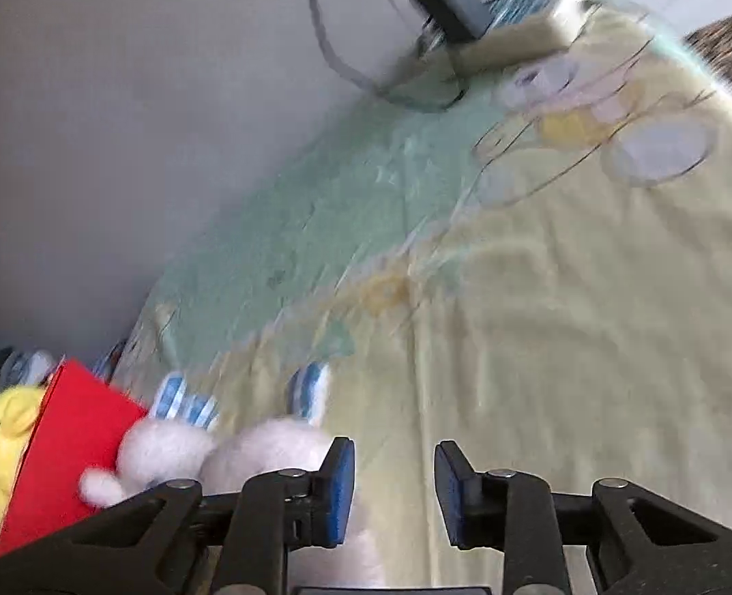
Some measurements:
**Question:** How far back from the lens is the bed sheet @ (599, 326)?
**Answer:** Roughly 198 mm.

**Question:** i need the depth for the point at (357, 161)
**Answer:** Roughly 491 mm.

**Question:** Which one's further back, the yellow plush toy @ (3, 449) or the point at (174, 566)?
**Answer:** The yellow plush toy @ (3, 449).

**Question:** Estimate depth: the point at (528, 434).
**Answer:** Roughly 193 mm.

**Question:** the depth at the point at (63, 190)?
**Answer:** Roughly 686 mm.

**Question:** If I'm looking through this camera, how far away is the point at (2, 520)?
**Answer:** Roughly 230 mm.

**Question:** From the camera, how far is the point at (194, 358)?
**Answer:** Roughly 484 mm.

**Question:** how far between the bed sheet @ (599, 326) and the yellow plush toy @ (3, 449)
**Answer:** Roughly 350 mm.

